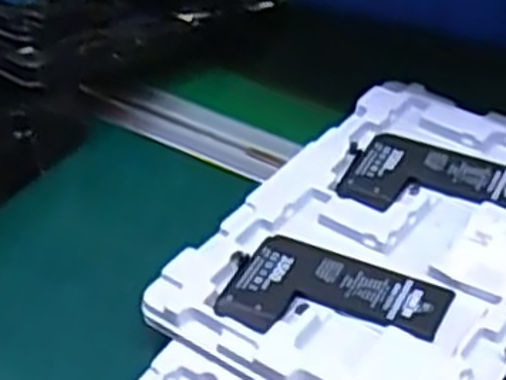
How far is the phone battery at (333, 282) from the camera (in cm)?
42.7
